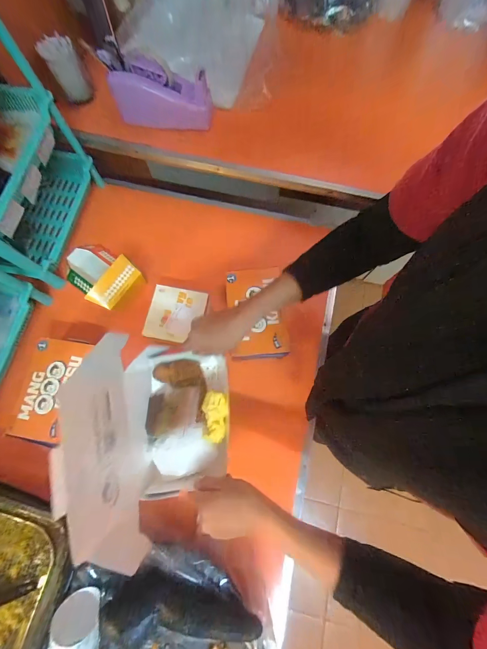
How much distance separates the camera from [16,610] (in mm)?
429

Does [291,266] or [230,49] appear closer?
[291,266]

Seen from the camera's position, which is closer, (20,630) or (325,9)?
(20,630)

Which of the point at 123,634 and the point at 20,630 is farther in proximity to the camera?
the point at 20,630

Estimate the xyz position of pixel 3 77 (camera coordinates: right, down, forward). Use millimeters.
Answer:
(-401, -413, 452)

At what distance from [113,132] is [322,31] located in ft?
1.836

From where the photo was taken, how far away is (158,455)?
0.400m

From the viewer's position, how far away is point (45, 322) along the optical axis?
576mm

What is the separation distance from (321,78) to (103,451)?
1.094 metres

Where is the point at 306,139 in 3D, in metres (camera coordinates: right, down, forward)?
(0.254, -0.750, 1.096)

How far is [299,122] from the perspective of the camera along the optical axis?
3.333 ft

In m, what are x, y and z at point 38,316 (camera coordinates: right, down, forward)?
(-0.434, -0.017, 0.572)

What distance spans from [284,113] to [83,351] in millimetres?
1034

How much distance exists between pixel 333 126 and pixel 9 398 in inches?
52.49

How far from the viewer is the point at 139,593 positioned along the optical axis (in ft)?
1.279

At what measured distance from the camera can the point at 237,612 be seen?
1.261 ft

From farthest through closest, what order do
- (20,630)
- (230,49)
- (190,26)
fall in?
(230,49) → (190,26) → (20,630)

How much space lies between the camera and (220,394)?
40.9cm

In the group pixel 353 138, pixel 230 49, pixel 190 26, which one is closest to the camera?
pixel 190 26

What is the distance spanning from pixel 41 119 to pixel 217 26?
50.9 cm

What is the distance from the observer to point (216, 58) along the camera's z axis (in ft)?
2.583

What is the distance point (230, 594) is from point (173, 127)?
86.6 centimetres

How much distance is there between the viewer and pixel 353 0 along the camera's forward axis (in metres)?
0.611
